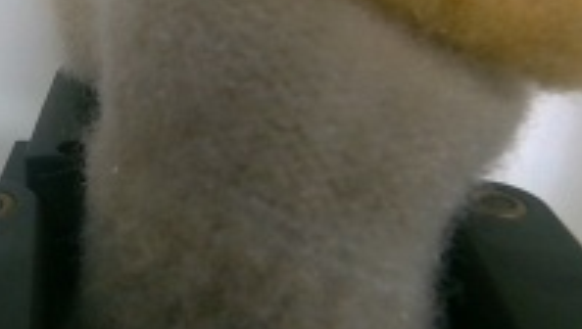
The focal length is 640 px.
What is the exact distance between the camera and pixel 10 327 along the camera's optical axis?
56 millimetres

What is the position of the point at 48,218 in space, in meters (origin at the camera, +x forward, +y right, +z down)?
(0.075, -0.030, 0.007)

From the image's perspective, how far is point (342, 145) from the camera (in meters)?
0.064

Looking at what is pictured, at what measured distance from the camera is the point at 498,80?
69mm

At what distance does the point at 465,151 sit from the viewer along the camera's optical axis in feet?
0.223

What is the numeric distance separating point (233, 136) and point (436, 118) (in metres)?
0.020

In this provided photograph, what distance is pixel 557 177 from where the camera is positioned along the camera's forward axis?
17.6cm

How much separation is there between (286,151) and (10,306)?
0.031 meters

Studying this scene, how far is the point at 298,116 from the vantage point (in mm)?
63

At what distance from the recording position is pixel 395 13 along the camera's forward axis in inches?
2.57

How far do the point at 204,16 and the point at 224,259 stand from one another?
2.5 centimetres

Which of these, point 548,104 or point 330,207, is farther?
point 548,104

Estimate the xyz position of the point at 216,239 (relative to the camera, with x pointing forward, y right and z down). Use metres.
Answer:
(0.065, -0.008, 0.008)

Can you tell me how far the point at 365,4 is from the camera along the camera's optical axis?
64 mm

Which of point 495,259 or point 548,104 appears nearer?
point 495,259

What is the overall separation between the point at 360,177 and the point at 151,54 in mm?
25

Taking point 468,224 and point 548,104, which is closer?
point 468,224

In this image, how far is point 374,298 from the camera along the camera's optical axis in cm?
6.7

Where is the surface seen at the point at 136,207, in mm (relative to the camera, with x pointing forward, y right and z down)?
(68, -17, 5)

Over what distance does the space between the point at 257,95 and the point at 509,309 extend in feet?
0.104

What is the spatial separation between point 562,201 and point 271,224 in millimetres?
134
